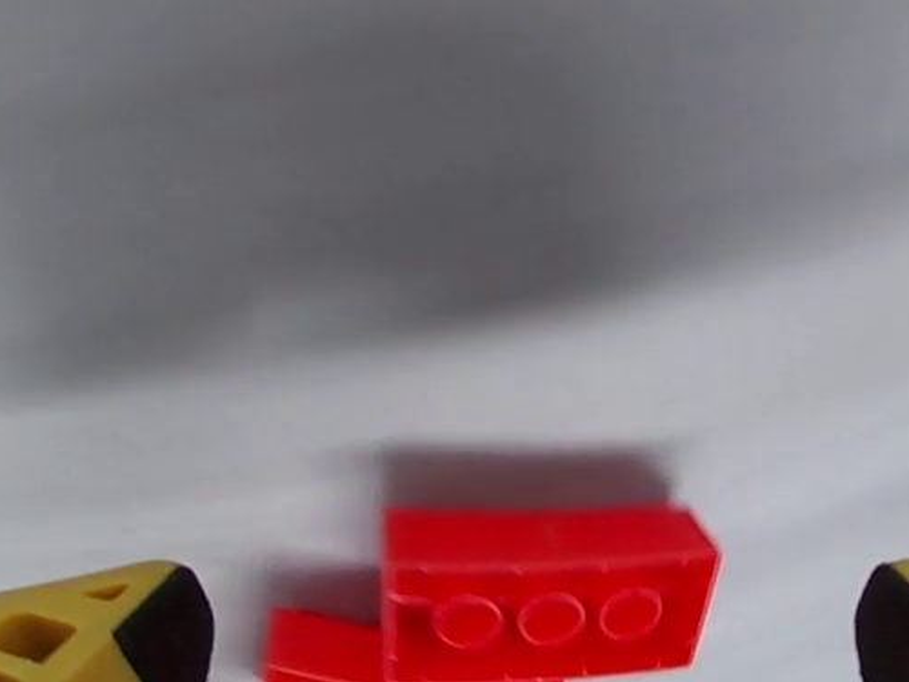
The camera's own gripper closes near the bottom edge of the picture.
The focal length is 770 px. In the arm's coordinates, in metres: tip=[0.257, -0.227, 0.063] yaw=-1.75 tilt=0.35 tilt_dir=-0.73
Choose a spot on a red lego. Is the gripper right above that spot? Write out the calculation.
Red lego: at (497, 597)
Spot straight below the gripper: (465, 463)
Offset right in the image: about 0.002 m
Offset up in the image: about -0.016 m
Image right, in the arm's axes = (cos(yaw), sin(yaw)) = (cos(-1.75), sin(-1.75)) = (-0.178, -0.984)
Image up, in the arm's axes = (-sin(yaw), cos(yaw)) = (0.984, -0.178)
Move = offset right * image right + offset up * image up = 0.002 * (-0.178, -0.984) + (-0.016) * (0.984, -0.178) = (-0.016, 0.001) m
Goal = tip + move = (0.257, -0.227) + (-0.016, 0.001) = (0.241, -0.226) m
Distance to move = sqrt((-0.016)^2 + 0.001^2) = 0.016 m
Lined up (within 0.02 m)? 0.016 < 0.02, so yes
